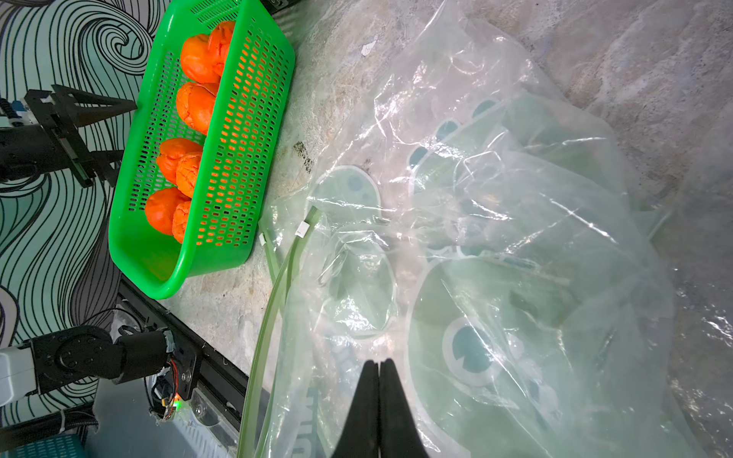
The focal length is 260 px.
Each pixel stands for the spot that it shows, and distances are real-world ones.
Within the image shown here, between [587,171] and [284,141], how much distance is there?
32.7 cm

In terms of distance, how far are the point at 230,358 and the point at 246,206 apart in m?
0.195

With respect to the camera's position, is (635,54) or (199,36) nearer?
(635,54)

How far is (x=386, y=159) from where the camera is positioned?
0.832ft

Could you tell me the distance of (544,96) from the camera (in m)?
0.190

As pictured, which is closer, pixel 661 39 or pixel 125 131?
pixel 661 39

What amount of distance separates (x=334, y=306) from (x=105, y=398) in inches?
25.06

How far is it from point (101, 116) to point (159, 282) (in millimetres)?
246

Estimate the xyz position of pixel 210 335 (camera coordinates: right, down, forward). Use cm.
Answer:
(-23.9, 14.9, 37.9)

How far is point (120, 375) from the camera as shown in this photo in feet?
1.193

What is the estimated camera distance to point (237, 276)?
36.5 cm

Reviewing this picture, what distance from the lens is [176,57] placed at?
0.411 m

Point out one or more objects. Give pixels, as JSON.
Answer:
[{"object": "green zip", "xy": [254, 381]}]

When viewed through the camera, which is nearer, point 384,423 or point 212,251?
point 384,423

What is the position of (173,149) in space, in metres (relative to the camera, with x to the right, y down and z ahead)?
(-0.280, -0.102, 0.362)

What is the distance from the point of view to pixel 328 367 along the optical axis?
0.839ft

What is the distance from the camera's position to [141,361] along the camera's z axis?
378 millimetres

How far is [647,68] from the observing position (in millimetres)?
168
